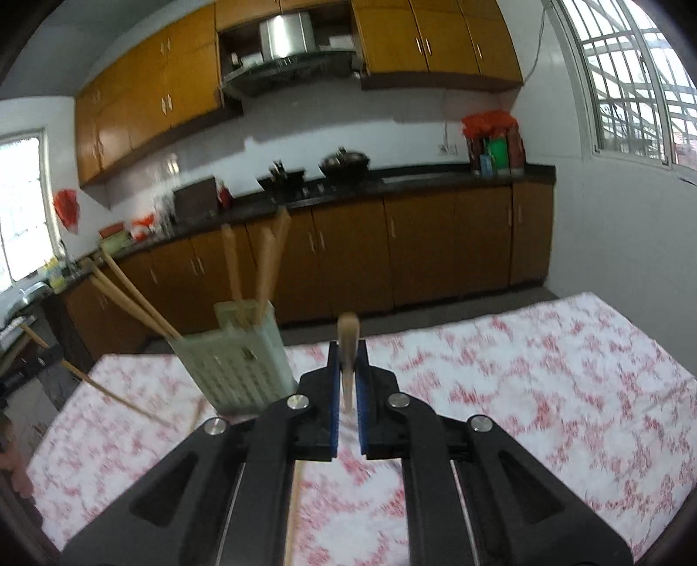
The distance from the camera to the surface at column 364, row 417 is 0.075 meters.
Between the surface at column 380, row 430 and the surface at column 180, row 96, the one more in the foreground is the surface at column 380, row 430.
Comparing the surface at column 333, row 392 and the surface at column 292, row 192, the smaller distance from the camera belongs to the surface at column 333, row 392.
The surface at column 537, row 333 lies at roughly 0.369 meters from the camera.
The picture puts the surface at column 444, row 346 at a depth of 0.397 meters.
